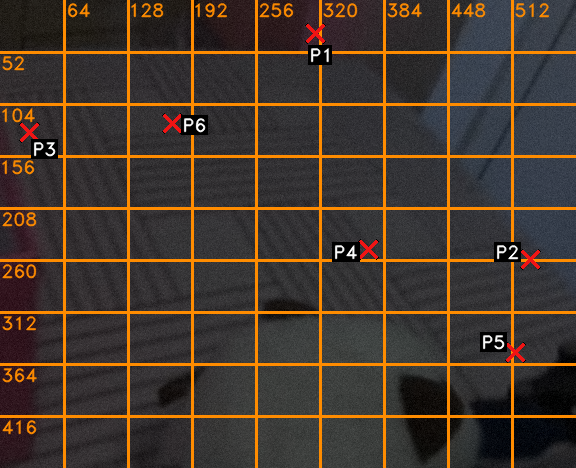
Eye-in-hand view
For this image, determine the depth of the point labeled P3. About 0.39 m
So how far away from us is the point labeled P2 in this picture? About 0.45 m
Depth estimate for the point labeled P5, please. About 0.37 m
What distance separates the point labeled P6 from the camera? About 0.44 m
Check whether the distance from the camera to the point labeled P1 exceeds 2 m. No
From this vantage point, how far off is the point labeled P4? About 0.40 m
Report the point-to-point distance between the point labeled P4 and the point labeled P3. About 0.22 m
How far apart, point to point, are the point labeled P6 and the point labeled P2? About 0.26 m
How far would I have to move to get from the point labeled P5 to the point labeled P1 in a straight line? About 0.61 m
